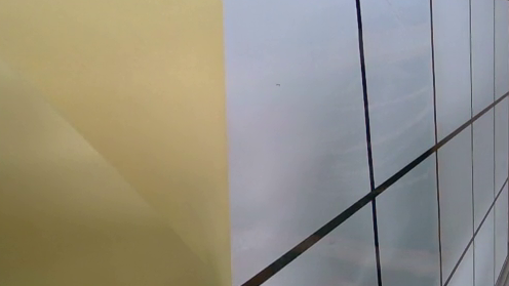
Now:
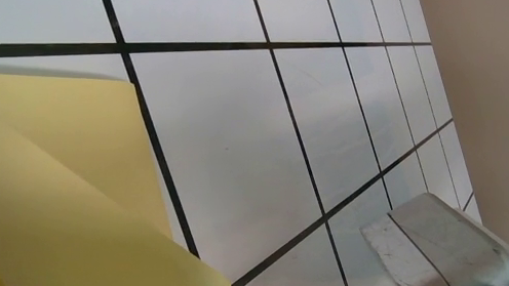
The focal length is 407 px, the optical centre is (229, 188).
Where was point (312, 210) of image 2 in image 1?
[362, 184]
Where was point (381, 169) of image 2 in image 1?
[437, 140]
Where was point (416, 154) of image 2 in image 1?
[471, 128]
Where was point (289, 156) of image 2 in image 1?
[349, 107]
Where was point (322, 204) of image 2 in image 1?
[373, 173]
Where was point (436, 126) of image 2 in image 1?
[494, 98]
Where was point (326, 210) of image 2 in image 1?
[376, 184]
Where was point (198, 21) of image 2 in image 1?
out of view
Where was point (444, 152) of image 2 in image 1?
[494, 131]
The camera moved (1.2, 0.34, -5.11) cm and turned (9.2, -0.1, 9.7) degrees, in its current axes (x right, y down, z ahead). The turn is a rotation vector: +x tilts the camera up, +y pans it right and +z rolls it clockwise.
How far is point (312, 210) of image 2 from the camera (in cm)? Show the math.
In image 1: (362, 184)
Lens distortion: small
Corrected for the turn = (362, 184) rotated by (-9.2, 0.1, -9.7) degrees = (367, 227)
Shift in x = 367 - 312 = 55 px
Pixels from centre = 367 - 229 = 138 px
Depth = (focal length × move right - pixels from centre × move ahead) / shift = (407 × 1.2 - 138 × (-5.11)) / 55 = (488.4 - (-705.18)) / 55 = 1193.58 / 55 = 21.7 cm
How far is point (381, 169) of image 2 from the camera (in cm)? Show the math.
In image 1: (437, 140)
Lens distortion: small
Corrected for the turn = (437, 140) rotated by (-9.2, 0.1, -9.7) degrees = (430, 171)
Shift in x = 430 - 381 = 49 px
Pixels from centre = 430 - 229 = 201 px
Depth = (focal length × move right - pixels from centre × move ahead) / shift = (407 × 1.2 - 201 × (-5.11)) / 49 = (488.4 - (-1027.11)) / 49 = 1515.51 / 49 = 30.9 cm
